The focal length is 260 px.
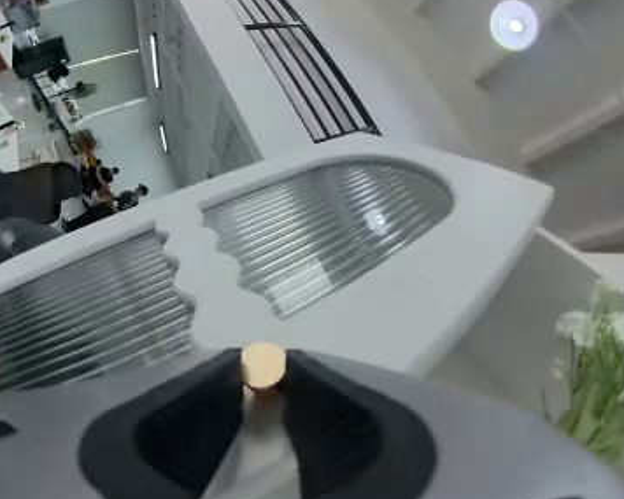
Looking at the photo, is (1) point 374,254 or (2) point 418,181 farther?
(2) point 418,181

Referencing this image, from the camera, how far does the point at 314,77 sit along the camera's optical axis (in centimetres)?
238.1

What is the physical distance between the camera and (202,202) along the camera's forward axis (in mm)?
275

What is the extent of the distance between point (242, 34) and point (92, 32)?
4.261 meters

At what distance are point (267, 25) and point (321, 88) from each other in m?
0.970

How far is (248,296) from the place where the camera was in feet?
0.515

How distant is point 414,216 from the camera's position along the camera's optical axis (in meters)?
0.266

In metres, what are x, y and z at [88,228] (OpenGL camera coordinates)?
(-0.255, 0.018, -0.238)

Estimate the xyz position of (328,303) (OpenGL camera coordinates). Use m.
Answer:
(0.012, -0.038, -0.184)

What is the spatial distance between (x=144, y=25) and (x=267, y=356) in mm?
6436

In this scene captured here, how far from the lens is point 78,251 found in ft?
0.709

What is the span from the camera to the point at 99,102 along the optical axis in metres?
4.526

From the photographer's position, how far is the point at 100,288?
19.0 cm

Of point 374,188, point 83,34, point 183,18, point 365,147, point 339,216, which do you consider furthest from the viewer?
point 83,34

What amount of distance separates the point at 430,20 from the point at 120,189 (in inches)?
286.31

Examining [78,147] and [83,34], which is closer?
[83,34]

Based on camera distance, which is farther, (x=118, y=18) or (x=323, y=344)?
(x=118, y=18)

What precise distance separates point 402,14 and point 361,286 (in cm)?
489.3

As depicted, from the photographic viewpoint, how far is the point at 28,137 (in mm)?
2704

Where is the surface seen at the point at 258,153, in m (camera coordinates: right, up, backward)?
(-0.383, 0.709, -1.831)

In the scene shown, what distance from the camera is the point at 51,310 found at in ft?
0.543

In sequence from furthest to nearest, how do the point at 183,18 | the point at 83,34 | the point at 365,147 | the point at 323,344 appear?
the point at 83,34 > the point at 183,18 > the point at 365,147 > the point at 323,344

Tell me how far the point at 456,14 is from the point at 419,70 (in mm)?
1178
